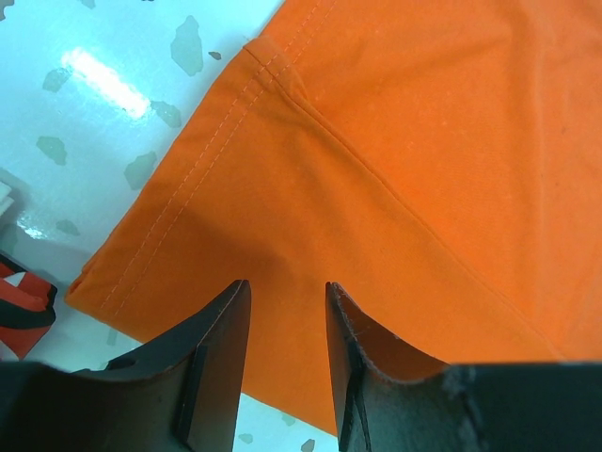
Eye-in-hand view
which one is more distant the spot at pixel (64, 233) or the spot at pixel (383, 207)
The spot at pixel (383, 207).
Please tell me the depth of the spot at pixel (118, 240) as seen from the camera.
0.143 m.
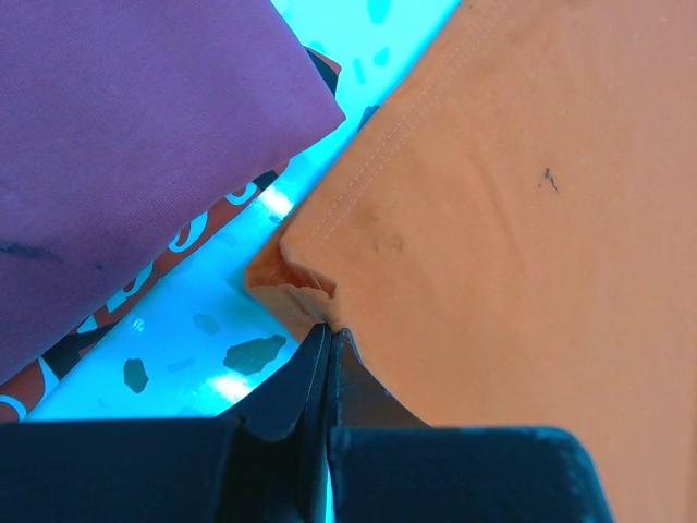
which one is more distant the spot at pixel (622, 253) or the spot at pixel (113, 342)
The spot at pixel (622, 253).
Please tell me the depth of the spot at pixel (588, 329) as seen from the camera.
0.260 m.
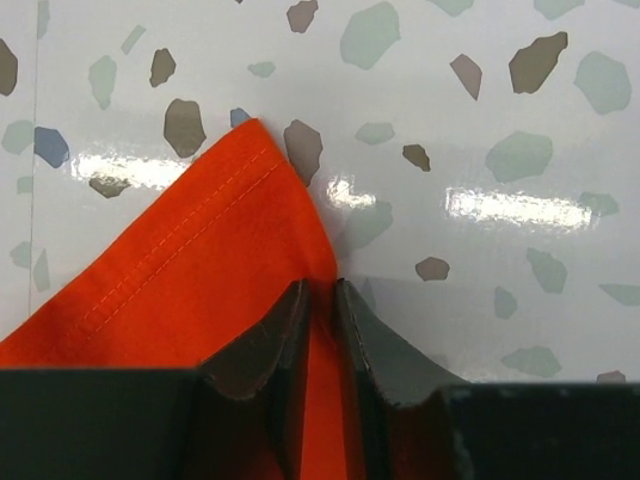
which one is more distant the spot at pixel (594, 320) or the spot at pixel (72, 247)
The spot at pixel (72, 247).
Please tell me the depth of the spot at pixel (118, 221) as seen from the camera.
0.161 m.
